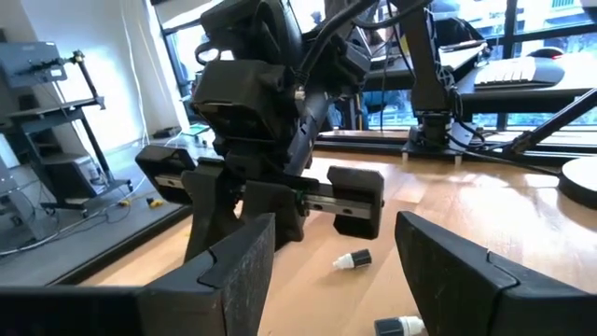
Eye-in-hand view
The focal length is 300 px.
How much extra distance from the camera does the surface at (99, 203) have compared with the surface at (392, 132)? I need it in cm. 231.9
What's the depth to the surface at (318, 192)? I need it in cm. 19.7
Which is closer to where the photo was taken from, the surface at (401, 313) or the surface at (540, 175)? surface at (401, 313)
